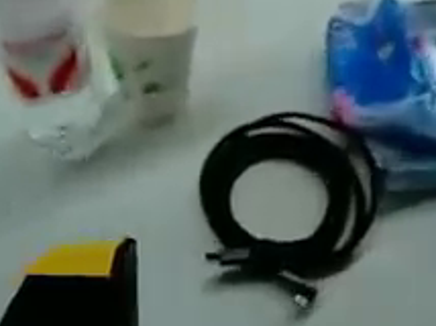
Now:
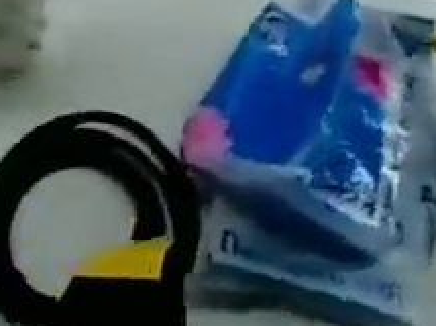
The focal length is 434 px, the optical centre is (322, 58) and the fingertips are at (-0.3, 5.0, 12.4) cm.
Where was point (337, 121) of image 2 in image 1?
[419, 73]
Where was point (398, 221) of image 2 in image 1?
out of view
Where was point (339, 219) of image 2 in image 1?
out of view
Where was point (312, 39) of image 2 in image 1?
[372, 32]
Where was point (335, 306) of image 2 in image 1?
out of view
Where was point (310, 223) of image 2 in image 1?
[430, 138]
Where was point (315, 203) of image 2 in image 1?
[431, 122]
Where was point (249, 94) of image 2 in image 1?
[353, 75]
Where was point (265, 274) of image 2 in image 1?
[424, 169]
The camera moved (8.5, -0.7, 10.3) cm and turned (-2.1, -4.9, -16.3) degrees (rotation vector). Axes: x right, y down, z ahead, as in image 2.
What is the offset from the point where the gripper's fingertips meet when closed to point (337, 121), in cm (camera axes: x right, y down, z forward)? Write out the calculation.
In image 1: (419, 73)
Lens distortion: small
With the camera's turn undone = (419, 73) rotated by (2.1, 4.9, 16.3) degrees = (452, 90)
Parallax in x = 452 - 337 = 115 px
Pixels from centre = 452 - 322 = 130 px
Depth = (focal length × move right - pixels from centre × move ahead) / parallax = (434 × 8.5 - 130 × 10.3) / 115 = (3689 - 1339) / 115 = 2350 / 115 = 20.4 cm
Right of the camera = (x - centre x) × depth / focal length = (337 - 322) × 20.4 / 434 = 0.7 cm
Down from the camera = (y - centre y) × depth / focal length = (121 - 58) × 20.4 / 434 = 3.0 cm
From the fingertips = (right, down, depth) - fingertips = (0.7, 3.0, 20.4) - (-0.3, 5.0, 12.4) = (1.0, -2.0, 8.0) cm
Between the fingers? no
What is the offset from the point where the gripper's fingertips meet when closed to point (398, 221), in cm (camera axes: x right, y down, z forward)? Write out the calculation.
In image 1: out of view, so can't triangulate
Estimated depth ≈ 21.3 cm
Right of the camera ≈ 4.0 cm
Down from the camera ≈ 8.5 cm
From the fingertips = (right, down, depth) - fingertips = (4.0, 8.5, 21.3) - (-0.3, 5.0, 12.4) = (4.3, 3.5, 8.9) cm
Between the fingers? no
